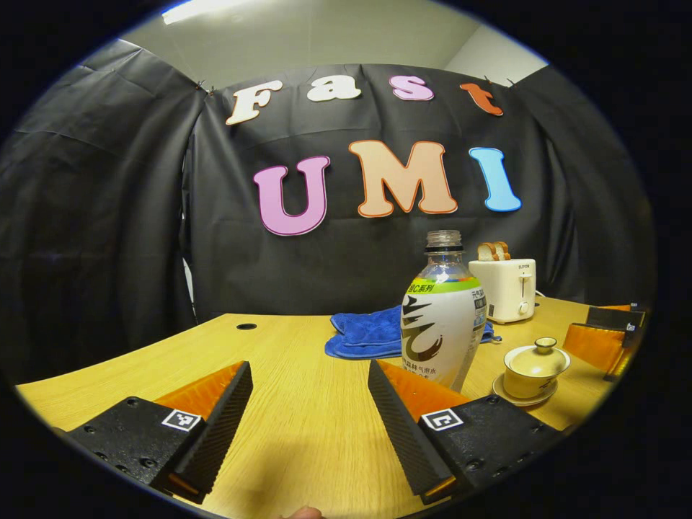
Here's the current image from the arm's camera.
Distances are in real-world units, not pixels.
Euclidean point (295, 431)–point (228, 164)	0.75 m.
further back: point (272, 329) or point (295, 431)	Point (272, 329).
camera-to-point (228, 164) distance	0.60 m.
